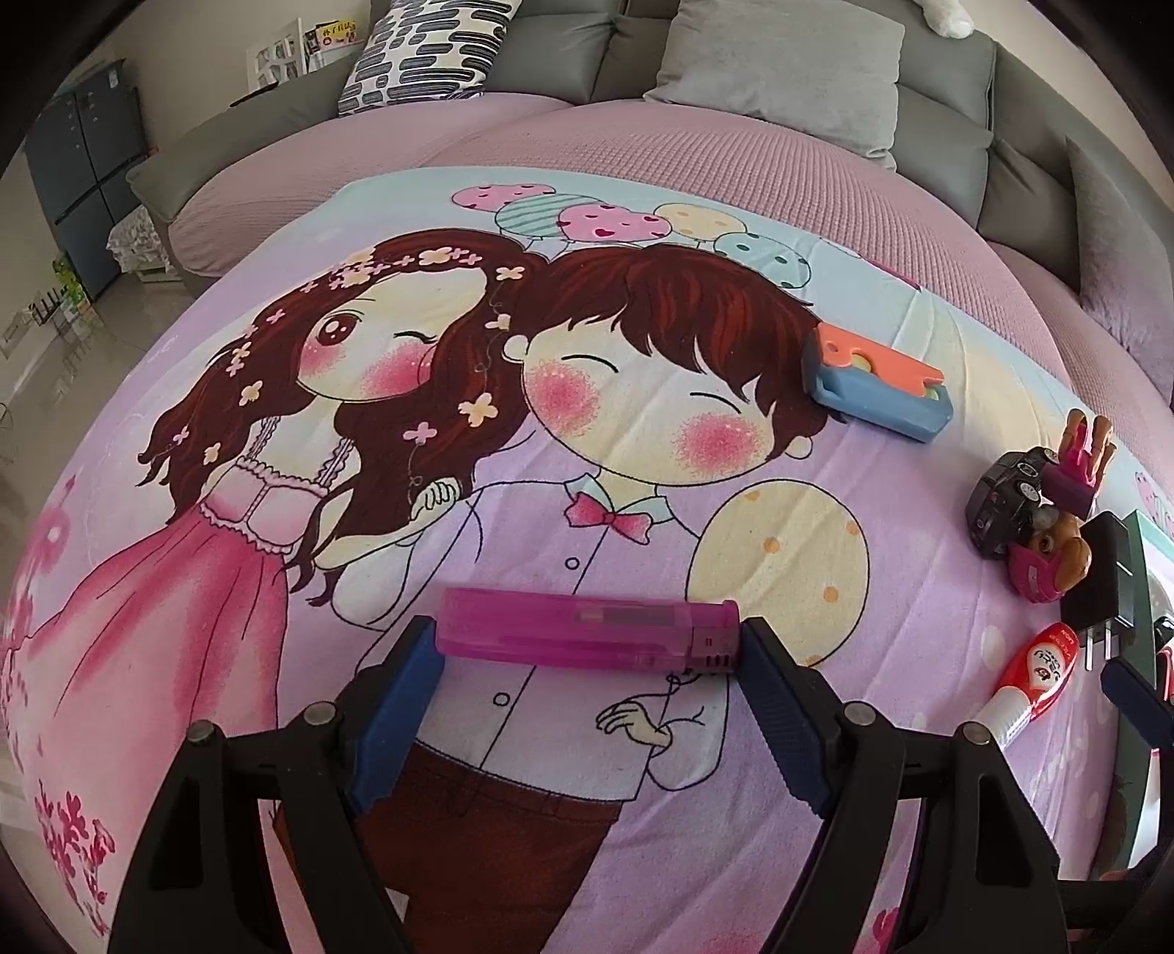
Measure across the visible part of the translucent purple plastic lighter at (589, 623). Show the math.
True size ~ 1.9 cm
Edge pixels: (587, 669), (591, 596)
Size in pixels = sqrt((591 - 587)**2 + (669 - 596)**2) = 73 px
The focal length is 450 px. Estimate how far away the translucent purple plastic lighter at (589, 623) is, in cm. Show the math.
Distance from the camera = focal length * true size / size in pixels = 450 * 1.9 / 73 = 11.7 cm
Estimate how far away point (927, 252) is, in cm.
27.0
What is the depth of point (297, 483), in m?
0.13
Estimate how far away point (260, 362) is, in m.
0.16
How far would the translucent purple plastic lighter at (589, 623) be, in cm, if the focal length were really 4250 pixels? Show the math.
Distance from the camera = focal length * true size / size in pixels = 4250 * 1.9 / 73 = 110.6 cm
